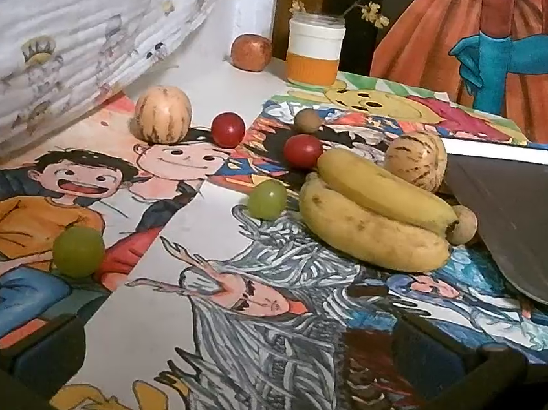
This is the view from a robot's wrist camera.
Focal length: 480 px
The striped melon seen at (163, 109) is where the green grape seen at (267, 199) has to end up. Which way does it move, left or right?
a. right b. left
b
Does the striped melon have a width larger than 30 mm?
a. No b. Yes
b
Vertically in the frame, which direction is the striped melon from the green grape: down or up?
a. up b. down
a
